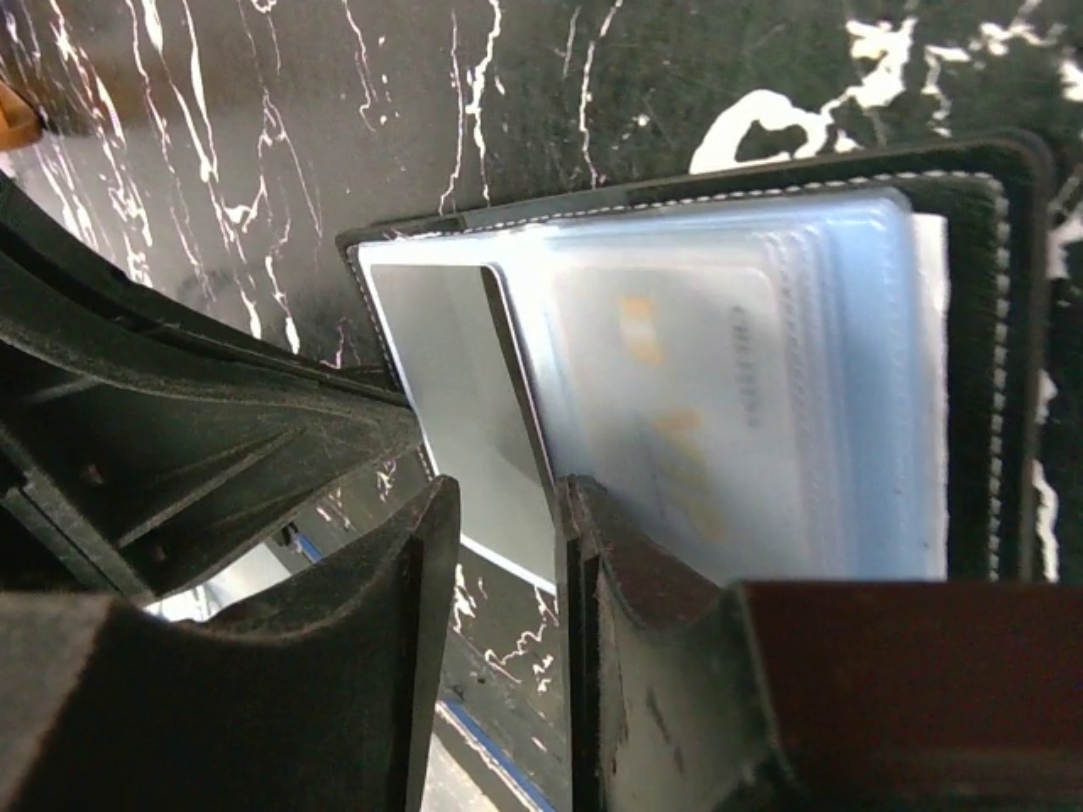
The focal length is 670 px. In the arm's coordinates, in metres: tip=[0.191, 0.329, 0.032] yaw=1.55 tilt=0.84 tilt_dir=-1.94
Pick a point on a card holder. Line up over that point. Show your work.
Card holder: pixel (987, 185)
Spot straight below the gripper: (535, 469)
Error right in the picture ≈ 0.065 m
Error up in the picture ≈ 0.078 m
Picture right, in the arm's axes = (cos(yaw), sin(yaw)) = (cos(1.55), sin(1.55)) = (0.021, 1.000)
Picture up, in the arm's axes = (-sin(yaw), cos(yaw)) = (-1.000, 0.021)
Move = error right × picture right + error up × picture up = 0.065 × (0.021, 1.000) + 0.078 × (-1.000, 0.021) = (-0.077, 0.067) m
Goal = tip + move = (0.191, 0.329) + (-0.077, 0.067) = (0.114, 0.396) m
Distance to move = √((-0.077)² + 0.067²) = 0.102 m
Lined up before moving (within 0.02 m)? 0.102 ≥ 0.02, so no
